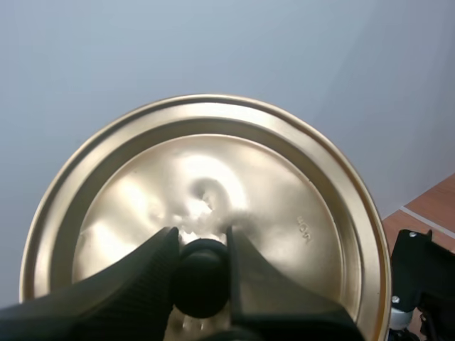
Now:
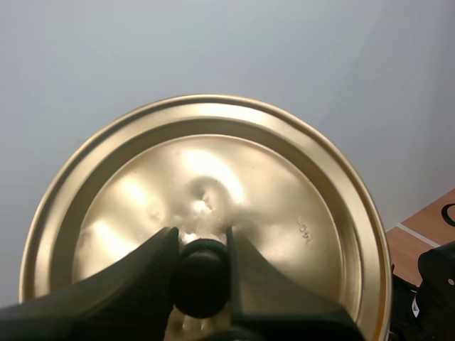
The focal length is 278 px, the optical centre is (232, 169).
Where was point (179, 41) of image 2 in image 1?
[169, 9]
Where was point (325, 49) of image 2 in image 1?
[330, 19]
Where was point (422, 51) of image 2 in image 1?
[434, 22]
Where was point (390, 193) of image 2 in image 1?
[394, 175]
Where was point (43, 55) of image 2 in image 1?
[12, 23]
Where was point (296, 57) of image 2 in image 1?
[299, 29]
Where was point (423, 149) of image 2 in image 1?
[429, 129]
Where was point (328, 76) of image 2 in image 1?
[333, 50]
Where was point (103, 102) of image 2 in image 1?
[86, 79]
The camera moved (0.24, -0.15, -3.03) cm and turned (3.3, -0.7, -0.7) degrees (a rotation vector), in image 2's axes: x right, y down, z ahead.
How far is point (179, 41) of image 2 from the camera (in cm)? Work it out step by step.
Match in image 1: (169, 9)
Lens distortion: small
Without the rotation = (169, 9) rotated by (-3.3, 0.7, 0.7) degrees = (176, 29)
Disparity in y = 29 - 41 = -12 px
Pixels from centre = 29 - 169 = -140 px
Depth = (focal length · move down - pixels from centre · move ahead) / disparity = (278 · (-0.15) - (-140) · (-3.03)) / (-12) = (-41.7 - 424.2) / (-12) = -465.9 / (-12) = 38.8 cm
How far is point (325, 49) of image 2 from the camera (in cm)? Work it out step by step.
Match in image 1: (330, 19)
Lens distortion: small
Without the rotation = (330, 19) rotated by (-3.3, 0.7, 0.7) degrees = (333, 40)
Disparity in y = 40 - 49 = -9 px, too small to triangulate
Estimated depth ≈ 47.0 cm
